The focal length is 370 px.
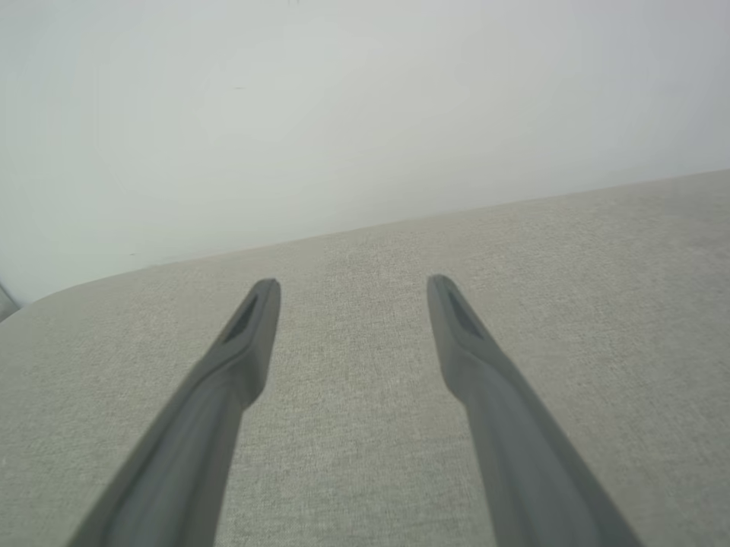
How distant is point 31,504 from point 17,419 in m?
0.09

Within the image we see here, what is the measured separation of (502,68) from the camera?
526mm

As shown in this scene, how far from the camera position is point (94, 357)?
1.002 ft

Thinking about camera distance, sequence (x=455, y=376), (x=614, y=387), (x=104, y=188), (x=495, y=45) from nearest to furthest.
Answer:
1. (x=455, y=376)
2. (x=614, y=387)
3. (x=495, y=45)
4. (x=104, y=188)

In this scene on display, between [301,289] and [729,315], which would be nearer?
[729,315]

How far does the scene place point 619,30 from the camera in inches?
19.77

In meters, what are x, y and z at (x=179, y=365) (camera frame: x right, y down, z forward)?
(-0.136, 0.067, 0.277)

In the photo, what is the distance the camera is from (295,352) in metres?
0.27

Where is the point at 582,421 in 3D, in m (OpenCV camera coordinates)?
(0.113, 0.077, 0.191)

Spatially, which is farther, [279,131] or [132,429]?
[279,131]

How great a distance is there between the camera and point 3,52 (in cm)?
49.1

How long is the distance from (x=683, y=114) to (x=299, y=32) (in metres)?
0.62

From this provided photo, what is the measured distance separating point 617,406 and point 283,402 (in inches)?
7.42

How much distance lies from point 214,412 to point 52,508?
214 millimetres

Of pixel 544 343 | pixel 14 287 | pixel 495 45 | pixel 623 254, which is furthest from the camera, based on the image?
pixel 14 287

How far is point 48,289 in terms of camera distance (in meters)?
0.71

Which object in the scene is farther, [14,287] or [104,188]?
[14,287]

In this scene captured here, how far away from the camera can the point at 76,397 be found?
26.8 cm

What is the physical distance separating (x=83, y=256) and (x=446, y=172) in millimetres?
666

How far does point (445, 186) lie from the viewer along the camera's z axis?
620mm

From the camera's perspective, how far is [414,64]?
52.1 centimetres

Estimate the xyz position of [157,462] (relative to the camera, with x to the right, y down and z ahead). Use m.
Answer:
(-0.035, 0.032, 0.062)
